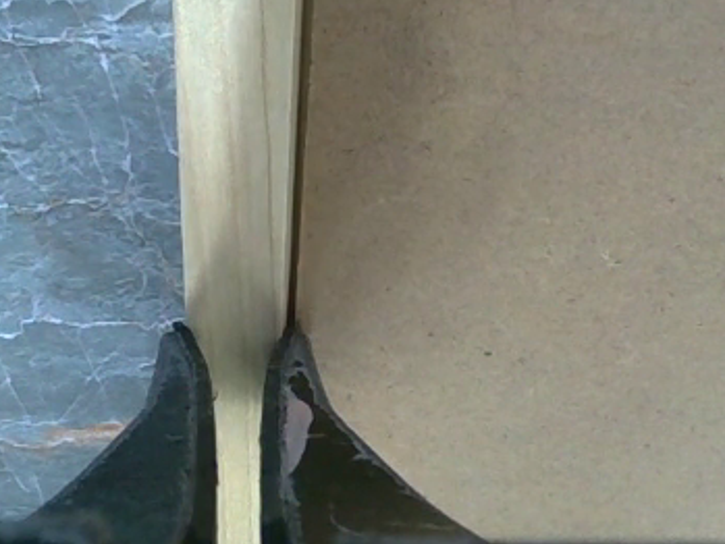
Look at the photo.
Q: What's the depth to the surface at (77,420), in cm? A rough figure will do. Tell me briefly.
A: 18 centimetres or so.
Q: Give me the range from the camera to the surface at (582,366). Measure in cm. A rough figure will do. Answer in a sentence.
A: I'd estimate 16 centimetres.
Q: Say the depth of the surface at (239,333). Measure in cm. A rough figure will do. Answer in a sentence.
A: It's 14 centimetres away.
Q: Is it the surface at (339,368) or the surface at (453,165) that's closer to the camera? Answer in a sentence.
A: The surface at (453,165) sits closer.
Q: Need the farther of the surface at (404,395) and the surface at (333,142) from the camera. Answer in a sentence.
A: That would be the surface at (404,395).
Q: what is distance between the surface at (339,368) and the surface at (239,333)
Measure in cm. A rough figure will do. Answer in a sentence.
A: I get 3 centimetres.
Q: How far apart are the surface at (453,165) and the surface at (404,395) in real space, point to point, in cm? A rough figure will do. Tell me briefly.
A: Around 5 centimetres, point to point.
